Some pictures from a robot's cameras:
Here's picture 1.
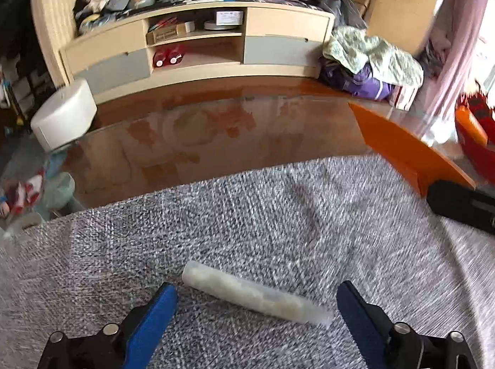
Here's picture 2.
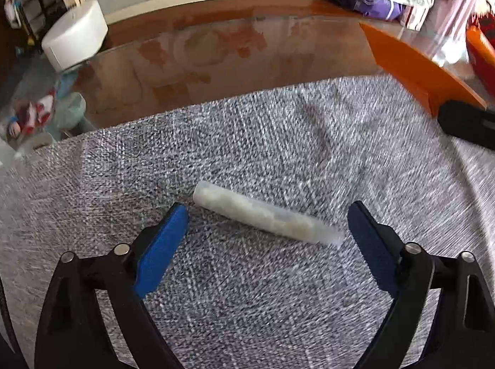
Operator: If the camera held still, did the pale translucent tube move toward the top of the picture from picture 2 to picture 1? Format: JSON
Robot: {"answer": "no"}
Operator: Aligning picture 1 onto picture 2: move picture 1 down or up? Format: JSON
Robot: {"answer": "up"}
